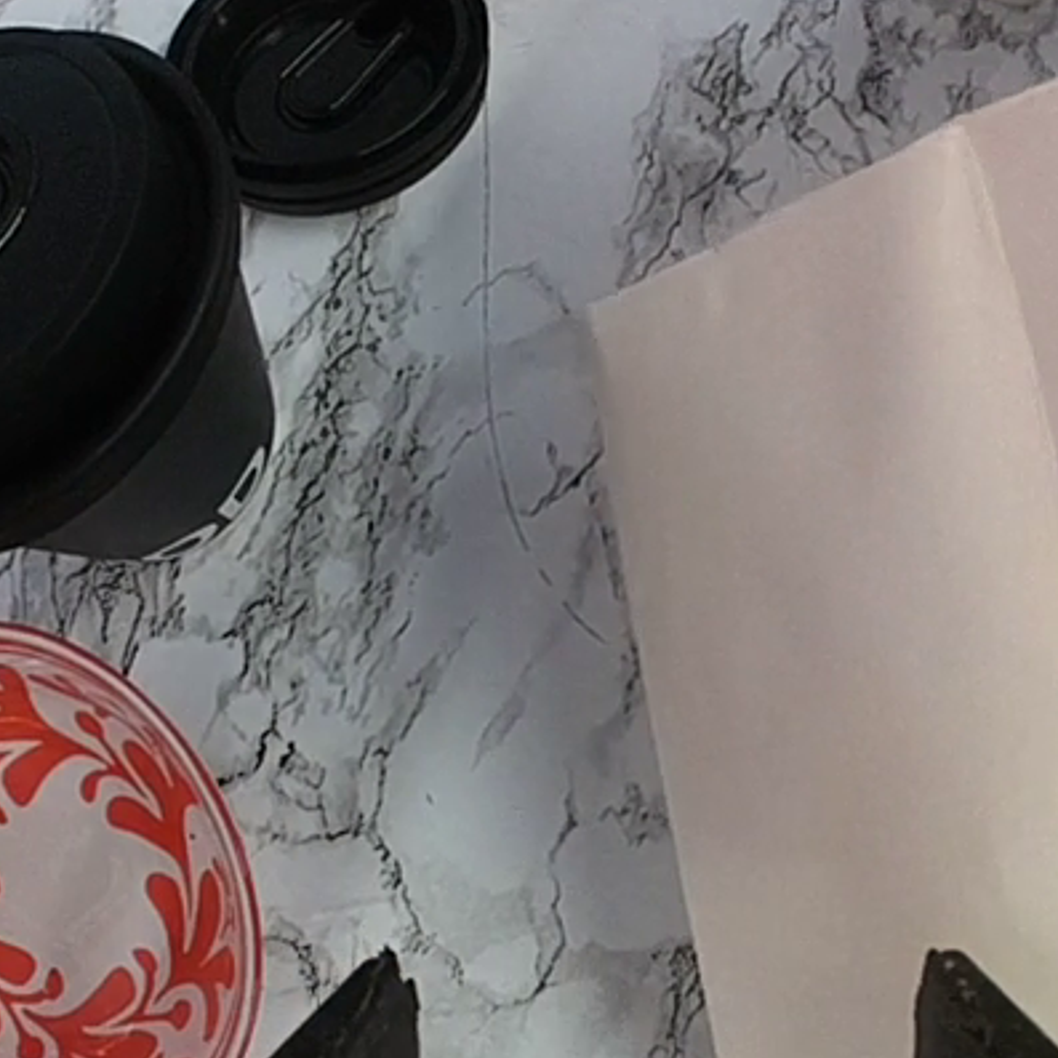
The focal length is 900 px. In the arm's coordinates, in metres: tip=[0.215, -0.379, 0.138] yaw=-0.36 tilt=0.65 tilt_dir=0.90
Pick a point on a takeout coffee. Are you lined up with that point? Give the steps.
Takeout coffee: pixel (27, 366)
Where the gripper would land if lowered straight down: (552, 846)
Gap right in the image ≈ -0.080 m
Gap up in the image ≈ 0.076 m
Image right, in the arm's axes = (cos(yaw), sin(yaw)) = (cos(-0.36), sin(-0.36)) = (0.936, -0.352)
Image up, in the arm's axes = (-sin(yaw), cos(yaw)) = (0.352, 0.936)
Move = gap right · image right + gap up · image up = -0.080 · (0.936, -0.352) + 0.076 · (0.352, 0.936) = (-0.048, 0.099) m
Goal = tip + move = (0.215, -0.379) + (-0.048, 0.099) = (0.167, -0.280) m
Length of the move = √((-0.048)² + 0.099²) = 0.110 m
Lined up (within 0.02 m)? 0.110 ≥ 0.02, so no
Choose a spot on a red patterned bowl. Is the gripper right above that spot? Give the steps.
Red patterned bowl: pixel (27, 912)
Where the gripper would land if lowered straight down: (552, 846)
Gap right in the image ≈ -0.132 m
Gap up in the image ≈ -0.020 m
Image right, in the arm's axes = (cos(yaw), sin(yaw)) = (cos(-0.36), sin(-0.36)) = (0.936, -0.352)
Image up, in the arm's axes = (-sin(yaw), cos(yaw)) = (0.352, 0.936)
Move = gap right · image right + gap up · image up = -0.132 · (0.936, -0.352) + (-0.020) · (0.352, 0.936) = (-0.131, 0.028) m
Goal = tip + move = (0.215, -0.379) + (-0.131, 0.028) = (0.084, -0.351) m
Length of the move = √((-0.131)² + 0.028²) = 0.134 m
Lined up (within 0.02 m)? 0.134 ≥ 0.02, so no
